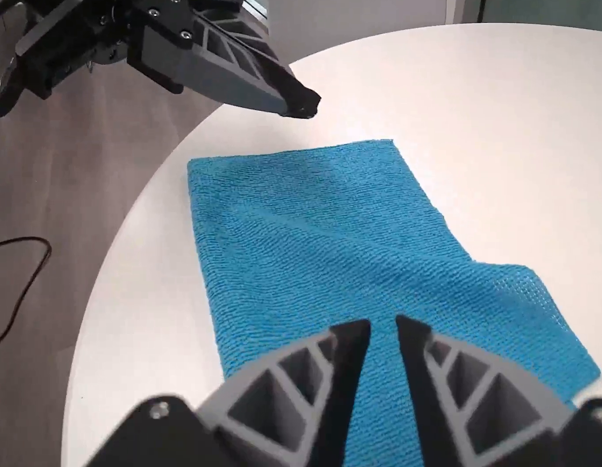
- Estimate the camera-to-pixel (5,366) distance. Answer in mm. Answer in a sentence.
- The distance between the lens and pixel (5,366) is 1084 mm.
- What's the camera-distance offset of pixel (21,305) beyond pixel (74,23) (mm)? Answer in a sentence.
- How much farther pixel (21,305) is than pixel (74,23) from the camera: 1046 mm.
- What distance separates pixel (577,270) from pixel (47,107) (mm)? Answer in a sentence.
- Pixel (577,270) and pixel (47,107) sit about 2516 mm from each other.
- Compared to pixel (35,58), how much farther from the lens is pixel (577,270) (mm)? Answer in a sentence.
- The distance from the camera to pixel (577,270) exceeds that to pixel (35,58) by 37 mm.
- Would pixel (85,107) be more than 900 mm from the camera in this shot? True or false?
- true
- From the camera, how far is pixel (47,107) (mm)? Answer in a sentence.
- From the viewpoint of this photo, pixel (47,107) is 2175 mm away.
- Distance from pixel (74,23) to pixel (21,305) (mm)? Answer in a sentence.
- Taking depth into account, pixel (21,305) and pixel (74,23) are 1285 mm apart.
